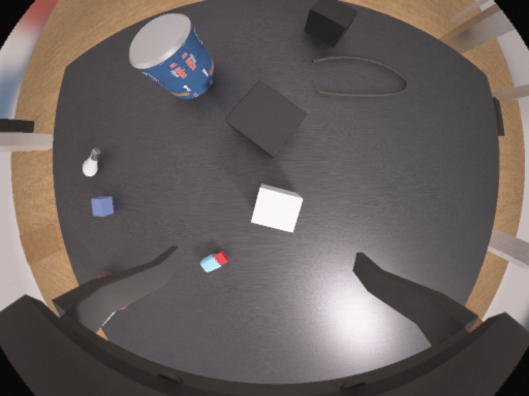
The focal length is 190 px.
fingertips to the block at 330,21, full move in tool frame pls
I need it in inches. A rough figure will do.
=> 3 in right, 10 in up, 4 in forward
Which way is the plug from the gripper, left or right?
=> left
Operator question: how far should I jog the arm left/right and up/down to center on the can? I need it in inches. A rough figure will do.
=> 3 in left, 6 in up
Quick one: fingertip distance to the cube at 102,206? I need it in inches. A rough figure will do.
=> approximately 12 in
Is the bulb on the left or right of the gripper as seen in the photo?
=> left
